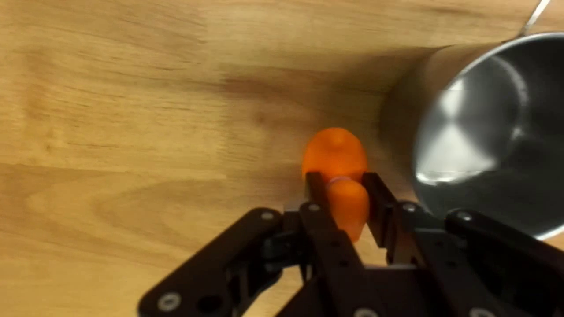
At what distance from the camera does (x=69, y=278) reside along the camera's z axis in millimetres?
246

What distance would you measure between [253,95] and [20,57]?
0.457 feet

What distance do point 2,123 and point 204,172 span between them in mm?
131

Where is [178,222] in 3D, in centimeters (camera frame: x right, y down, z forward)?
(-7.4, 4.4, 22.8)

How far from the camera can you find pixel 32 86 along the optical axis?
198 mm

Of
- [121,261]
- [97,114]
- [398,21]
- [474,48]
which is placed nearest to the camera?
[474,48]

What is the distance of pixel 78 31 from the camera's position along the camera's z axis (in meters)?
0.187

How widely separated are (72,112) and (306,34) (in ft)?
0.500

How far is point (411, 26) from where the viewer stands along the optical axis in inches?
7.17

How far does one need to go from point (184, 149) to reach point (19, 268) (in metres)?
0.165

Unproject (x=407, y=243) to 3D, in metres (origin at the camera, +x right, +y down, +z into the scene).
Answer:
(0.041, 0.027, 0.106)

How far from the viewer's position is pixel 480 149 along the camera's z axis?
20.2cm

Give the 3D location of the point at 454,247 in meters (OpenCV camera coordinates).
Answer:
(0.051, 0.026, 0.096)

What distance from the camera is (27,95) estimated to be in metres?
0.200

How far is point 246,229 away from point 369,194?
0.069 meters

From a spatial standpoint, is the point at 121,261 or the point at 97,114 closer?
the point at 97,114

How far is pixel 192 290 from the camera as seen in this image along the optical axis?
84mm

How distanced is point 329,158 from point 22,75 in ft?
0.624

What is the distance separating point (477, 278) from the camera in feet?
0.265

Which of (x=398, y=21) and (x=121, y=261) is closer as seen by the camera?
(x=398, y=21)

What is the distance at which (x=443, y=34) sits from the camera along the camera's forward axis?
0.601 feet

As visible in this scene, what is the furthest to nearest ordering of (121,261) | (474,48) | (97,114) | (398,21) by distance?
(121,261) > (97,114) > (398,21) > (474,48)

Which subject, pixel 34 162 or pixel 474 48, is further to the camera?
pixel 34 162
